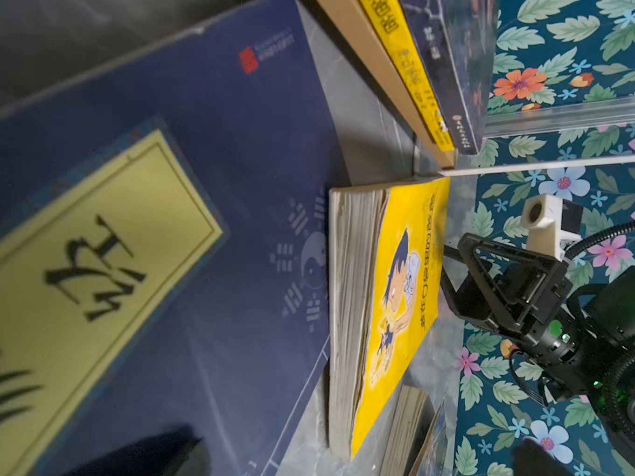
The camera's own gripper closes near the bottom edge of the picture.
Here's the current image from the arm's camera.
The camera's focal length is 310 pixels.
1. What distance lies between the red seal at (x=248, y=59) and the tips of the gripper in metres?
roughly 0.117 meters
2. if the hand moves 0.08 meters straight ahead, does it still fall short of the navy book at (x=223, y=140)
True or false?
false
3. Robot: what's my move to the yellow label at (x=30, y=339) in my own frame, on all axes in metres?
0.055 meters left, 0.056 meters up and 0.018 meters back
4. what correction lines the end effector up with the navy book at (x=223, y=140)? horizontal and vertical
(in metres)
0.038 meters left and 0.081 meters up
